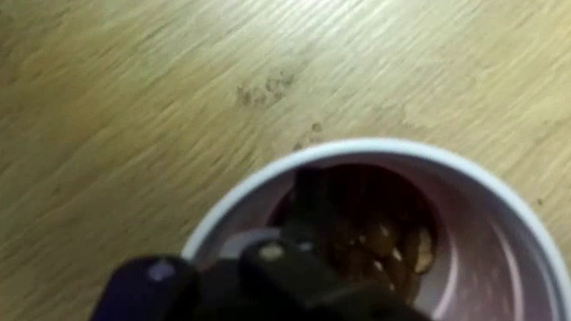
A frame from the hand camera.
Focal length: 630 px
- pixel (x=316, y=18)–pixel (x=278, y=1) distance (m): 0.017
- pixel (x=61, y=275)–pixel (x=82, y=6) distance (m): 0.109
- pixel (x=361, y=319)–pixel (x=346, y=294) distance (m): 0.007
